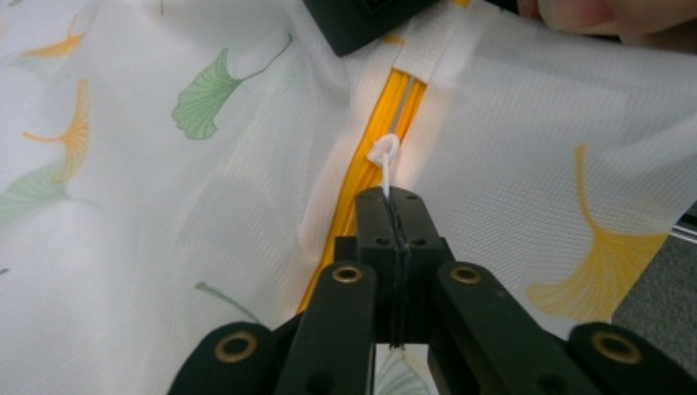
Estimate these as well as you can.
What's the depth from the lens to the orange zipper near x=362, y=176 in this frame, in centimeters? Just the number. 12.6
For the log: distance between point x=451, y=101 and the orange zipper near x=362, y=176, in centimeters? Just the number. 4.0
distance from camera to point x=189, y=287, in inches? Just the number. 4.9
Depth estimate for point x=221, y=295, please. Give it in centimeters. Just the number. 12.3
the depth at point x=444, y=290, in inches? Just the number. 2.6
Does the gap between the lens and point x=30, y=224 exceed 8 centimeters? yes
